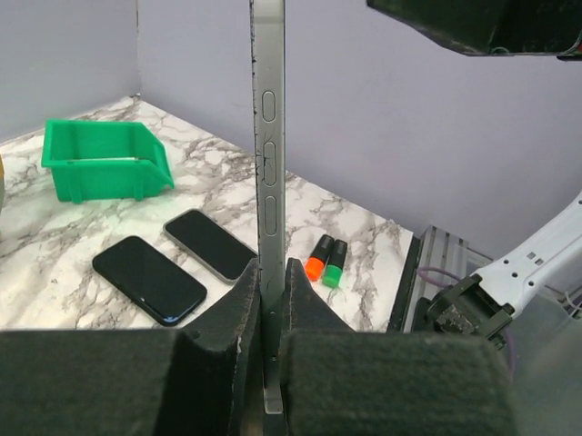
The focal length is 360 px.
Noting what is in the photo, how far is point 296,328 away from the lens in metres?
0.08

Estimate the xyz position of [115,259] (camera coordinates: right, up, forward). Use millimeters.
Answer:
(-244, -50, 485)

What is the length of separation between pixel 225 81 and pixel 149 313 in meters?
0.52

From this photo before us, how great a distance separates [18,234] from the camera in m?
0.48

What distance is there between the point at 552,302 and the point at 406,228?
302 millimetres

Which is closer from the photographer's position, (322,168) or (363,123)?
(363,123)

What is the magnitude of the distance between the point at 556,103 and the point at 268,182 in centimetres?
64.0

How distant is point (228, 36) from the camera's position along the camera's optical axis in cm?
69.8

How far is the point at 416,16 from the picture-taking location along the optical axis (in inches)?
5.85

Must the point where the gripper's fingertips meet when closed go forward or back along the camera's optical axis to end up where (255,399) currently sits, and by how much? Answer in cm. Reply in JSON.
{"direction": "back", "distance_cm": 6.5}

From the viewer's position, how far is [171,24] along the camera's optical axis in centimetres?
73.4

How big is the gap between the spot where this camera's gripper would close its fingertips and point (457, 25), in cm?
13.5

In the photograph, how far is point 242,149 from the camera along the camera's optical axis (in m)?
0.79

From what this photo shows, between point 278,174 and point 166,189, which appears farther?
point 166,189

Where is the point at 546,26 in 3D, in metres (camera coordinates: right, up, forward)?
(0.109, 0.085, 0.153)

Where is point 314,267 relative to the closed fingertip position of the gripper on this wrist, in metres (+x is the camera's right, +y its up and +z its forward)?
(0.039, -0.052, 0.415)

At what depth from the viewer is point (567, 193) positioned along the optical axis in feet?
1.99

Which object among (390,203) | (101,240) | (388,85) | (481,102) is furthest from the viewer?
(390,203)

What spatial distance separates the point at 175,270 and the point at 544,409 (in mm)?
554

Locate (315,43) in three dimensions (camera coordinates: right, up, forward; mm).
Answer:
(38, 324, 639)

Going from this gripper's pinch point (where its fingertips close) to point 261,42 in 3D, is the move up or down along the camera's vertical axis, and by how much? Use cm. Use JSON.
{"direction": "up", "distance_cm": 5.9}

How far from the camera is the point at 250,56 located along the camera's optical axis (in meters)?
0.70

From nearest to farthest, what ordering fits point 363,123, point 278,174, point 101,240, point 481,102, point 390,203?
point 278,174
point 101,240
point 481,102
point 363,123
point 390,203

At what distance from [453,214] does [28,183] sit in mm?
757

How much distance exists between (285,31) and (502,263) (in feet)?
1.74

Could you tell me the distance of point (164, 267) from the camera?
49.6cm

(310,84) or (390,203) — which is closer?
(310,84)
